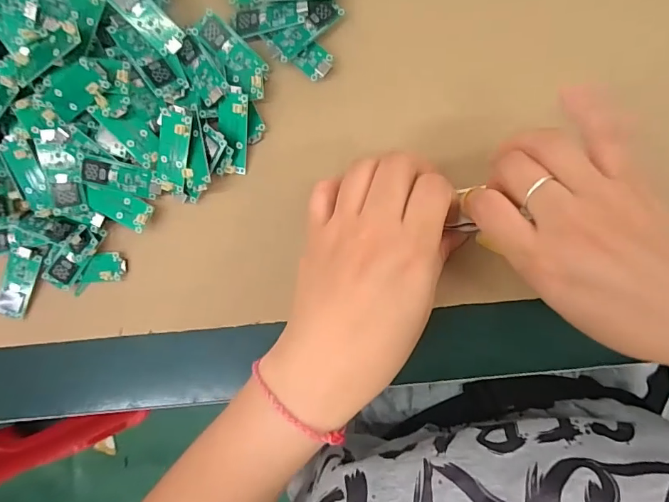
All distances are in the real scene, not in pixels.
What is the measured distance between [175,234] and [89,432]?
0.898 meters

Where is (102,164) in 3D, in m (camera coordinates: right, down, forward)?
(-0.141, -0.054, 0.284)

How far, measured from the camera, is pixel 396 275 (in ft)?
0.630

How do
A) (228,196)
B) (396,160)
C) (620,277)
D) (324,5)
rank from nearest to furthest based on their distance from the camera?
(620,277)
(396,160)
(324,5)
(228,196)

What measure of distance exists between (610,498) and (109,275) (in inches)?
11.91

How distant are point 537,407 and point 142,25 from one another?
35.4cm

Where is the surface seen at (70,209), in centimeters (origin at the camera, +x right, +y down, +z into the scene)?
(-16.3, -2.7, 29.2)

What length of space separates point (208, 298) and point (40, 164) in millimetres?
128

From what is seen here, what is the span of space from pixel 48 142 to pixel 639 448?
0.368 m

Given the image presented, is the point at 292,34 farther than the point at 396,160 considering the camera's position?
Yes

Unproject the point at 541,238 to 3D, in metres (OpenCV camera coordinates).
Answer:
(0.092, -0.006, 0.187)

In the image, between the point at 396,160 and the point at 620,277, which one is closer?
the point at 620,277

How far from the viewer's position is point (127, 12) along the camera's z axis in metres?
0.265

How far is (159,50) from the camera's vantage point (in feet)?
0.891

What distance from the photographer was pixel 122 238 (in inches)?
11.92

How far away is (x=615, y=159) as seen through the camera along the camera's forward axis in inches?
7.40

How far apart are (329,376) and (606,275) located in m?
0.127

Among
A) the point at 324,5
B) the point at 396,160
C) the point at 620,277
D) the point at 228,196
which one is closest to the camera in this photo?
the point at 620,277

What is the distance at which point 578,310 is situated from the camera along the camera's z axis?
0.611 ft

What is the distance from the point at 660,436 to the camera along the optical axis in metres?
0.214

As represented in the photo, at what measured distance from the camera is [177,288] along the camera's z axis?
301mm

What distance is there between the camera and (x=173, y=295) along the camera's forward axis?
0.302 meters

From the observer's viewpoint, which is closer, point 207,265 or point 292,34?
point 292,34
